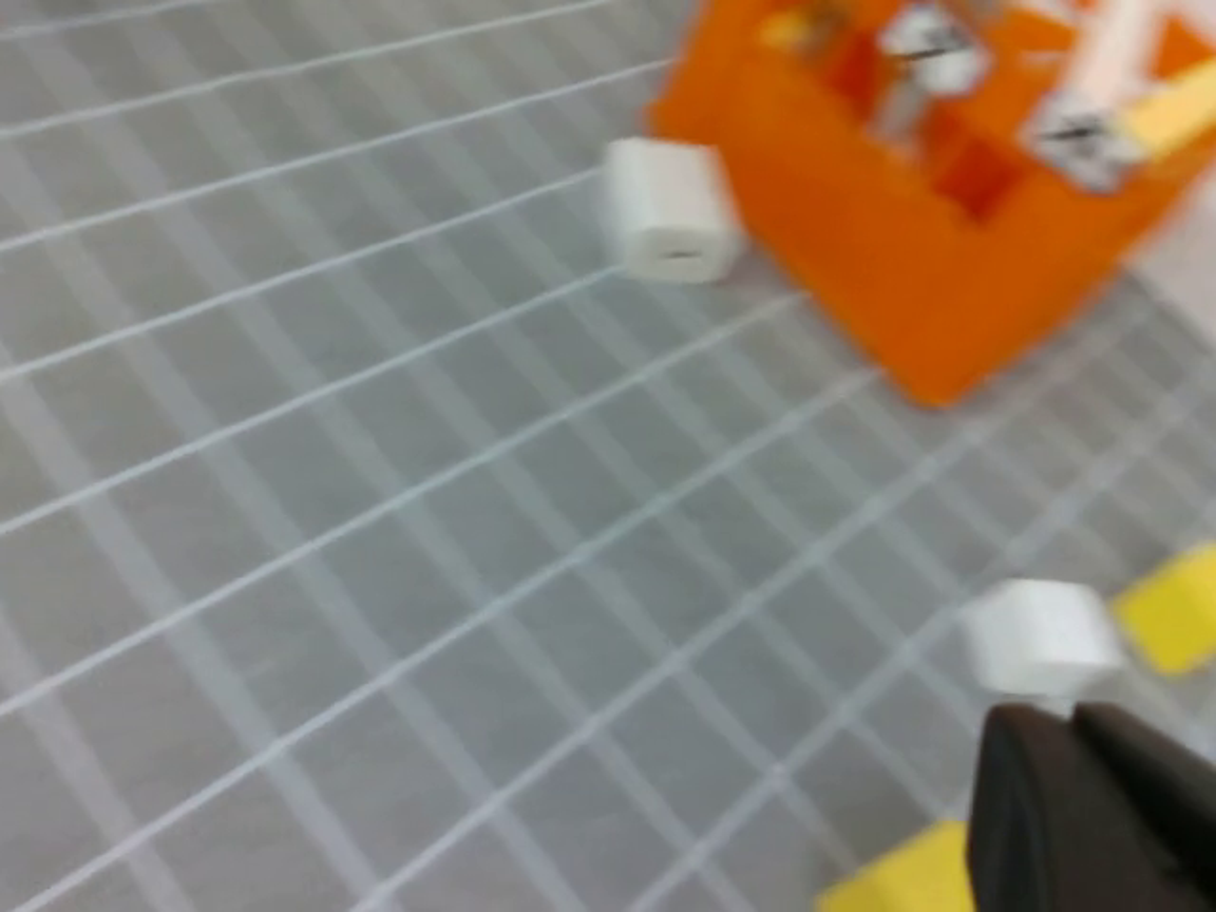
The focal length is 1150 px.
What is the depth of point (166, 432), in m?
0.358
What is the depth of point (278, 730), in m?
0.317
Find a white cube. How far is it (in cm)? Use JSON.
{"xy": [673, 223], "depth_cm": 46.5}
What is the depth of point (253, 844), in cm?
29.8
